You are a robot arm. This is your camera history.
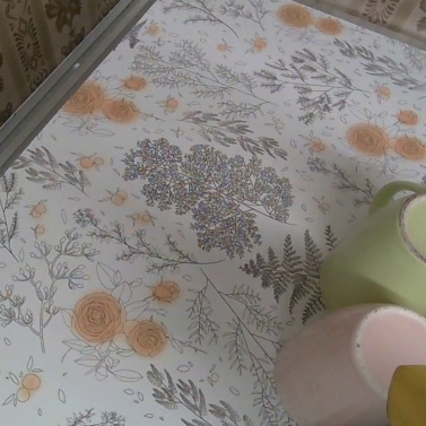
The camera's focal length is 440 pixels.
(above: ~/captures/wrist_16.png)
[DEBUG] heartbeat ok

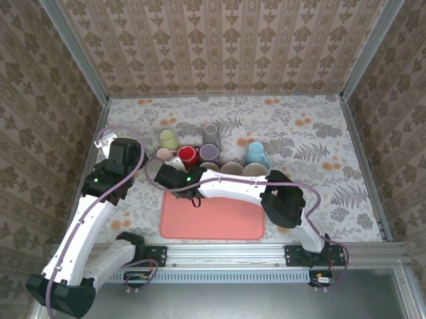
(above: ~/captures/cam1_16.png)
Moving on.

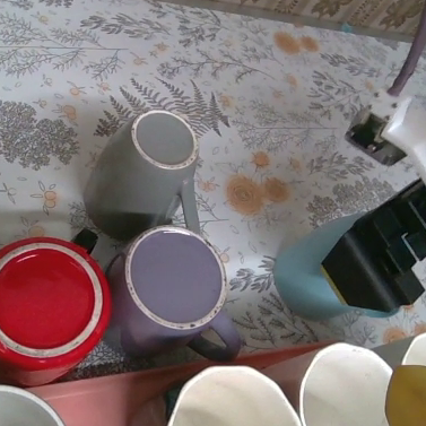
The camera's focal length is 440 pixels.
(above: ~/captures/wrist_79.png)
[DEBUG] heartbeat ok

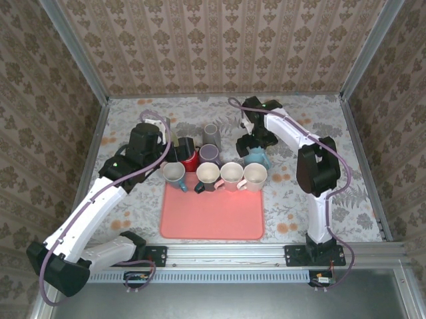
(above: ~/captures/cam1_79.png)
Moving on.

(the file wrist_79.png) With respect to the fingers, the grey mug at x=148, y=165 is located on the left.
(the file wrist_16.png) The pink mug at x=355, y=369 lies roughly seventeen centimetres from the fingertips.
